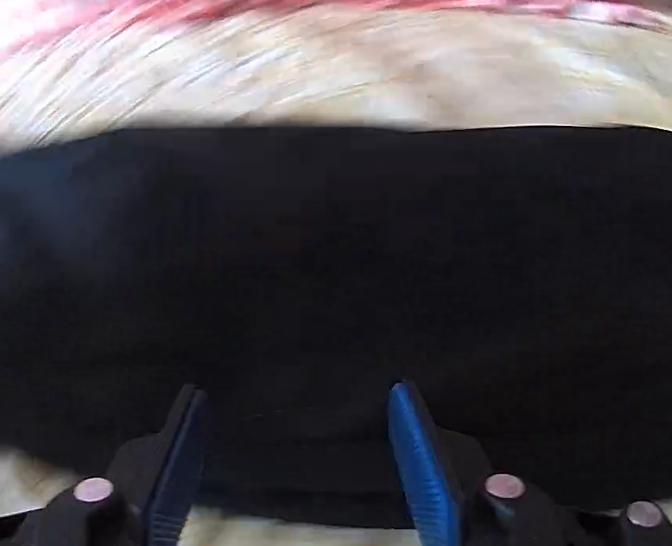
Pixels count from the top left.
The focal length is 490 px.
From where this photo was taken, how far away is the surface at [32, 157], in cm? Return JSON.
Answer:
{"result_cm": 28.1}
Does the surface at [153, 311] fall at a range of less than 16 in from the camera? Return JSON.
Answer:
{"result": true}
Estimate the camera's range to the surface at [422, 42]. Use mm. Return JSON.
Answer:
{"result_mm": 343}
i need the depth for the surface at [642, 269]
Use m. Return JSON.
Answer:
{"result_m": 0.176}
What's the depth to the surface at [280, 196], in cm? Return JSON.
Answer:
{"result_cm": 22.1}
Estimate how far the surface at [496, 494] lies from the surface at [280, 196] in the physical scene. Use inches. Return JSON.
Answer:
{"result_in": 6.7}
